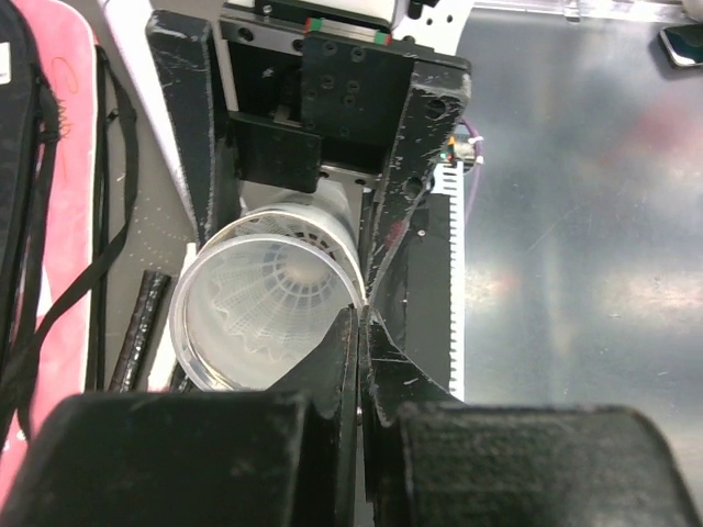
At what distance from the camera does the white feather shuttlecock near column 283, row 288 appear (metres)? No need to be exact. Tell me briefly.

The camera is separated from the white feather shuttlecock near column 283, row 288 by 0.17 m.

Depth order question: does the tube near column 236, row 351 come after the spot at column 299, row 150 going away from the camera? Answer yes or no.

no

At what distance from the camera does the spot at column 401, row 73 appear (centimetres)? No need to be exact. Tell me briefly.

In this image, the depth of the spot at column 401, row 73 is roughly 16 cm.

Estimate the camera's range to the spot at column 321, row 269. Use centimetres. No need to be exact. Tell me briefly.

Along the camera's viewing axis, the spot at column 321, row 269 is 16 cm out.

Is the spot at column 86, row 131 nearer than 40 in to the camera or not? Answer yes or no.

yes

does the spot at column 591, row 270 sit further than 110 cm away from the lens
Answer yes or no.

no

